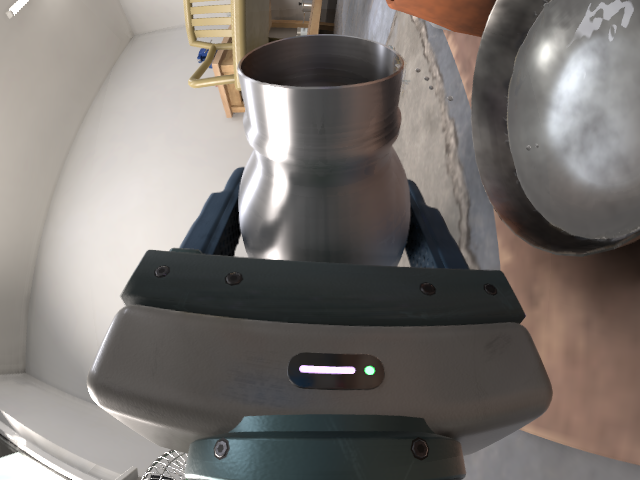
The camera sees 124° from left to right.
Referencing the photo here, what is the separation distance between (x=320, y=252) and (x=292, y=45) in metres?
0.075

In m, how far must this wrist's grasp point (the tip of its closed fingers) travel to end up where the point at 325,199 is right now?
0.074

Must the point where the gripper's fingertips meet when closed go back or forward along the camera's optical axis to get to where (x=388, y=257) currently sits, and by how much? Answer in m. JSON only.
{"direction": "back", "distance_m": 0.050}

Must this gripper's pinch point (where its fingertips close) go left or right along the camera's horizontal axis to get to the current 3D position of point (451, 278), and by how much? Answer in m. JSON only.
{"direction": "right", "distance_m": 0.035}

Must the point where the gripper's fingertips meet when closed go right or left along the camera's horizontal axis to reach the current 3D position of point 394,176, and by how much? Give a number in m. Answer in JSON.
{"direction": "right", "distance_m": 0.023}

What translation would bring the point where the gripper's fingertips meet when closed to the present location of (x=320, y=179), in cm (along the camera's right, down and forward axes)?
(-0.3, 1.2, -7.7)

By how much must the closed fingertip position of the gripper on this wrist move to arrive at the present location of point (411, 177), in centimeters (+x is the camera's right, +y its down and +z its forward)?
(11.9, -5.4, 21.2)

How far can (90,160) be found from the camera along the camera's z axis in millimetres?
2101

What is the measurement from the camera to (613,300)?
0.076 m

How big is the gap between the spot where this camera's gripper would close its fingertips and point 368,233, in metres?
0.071

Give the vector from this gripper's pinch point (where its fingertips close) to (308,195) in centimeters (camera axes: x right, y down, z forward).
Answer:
(-0.6, 1.6, -7.2)

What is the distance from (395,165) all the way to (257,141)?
4.9cm

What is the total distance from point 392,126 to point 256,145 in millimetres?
40

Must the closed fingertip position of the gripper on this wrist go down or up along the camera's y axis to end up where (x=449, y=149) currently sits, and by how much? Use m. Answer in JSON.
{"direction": "up", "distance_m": 0.061}

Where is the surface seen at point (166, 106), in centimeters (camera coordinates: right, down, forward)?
(-143.7, -125.0, 230.6)

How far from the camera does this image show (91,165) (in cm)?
208.7

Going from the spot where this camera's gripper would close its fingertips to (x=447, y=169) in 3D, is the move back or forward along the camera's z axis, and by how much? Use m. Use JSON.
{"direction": "forward", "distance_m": 0.107}

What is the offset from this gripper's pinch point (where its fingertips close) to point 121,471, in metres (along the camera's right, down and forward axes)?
(-0.947, 1.130, 0.700)

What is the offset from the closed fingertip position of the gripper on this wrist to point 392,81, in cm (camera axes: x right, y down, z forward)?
(1.6, -1.1, -9.5)

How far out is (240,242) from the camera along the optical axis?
1.998 metres
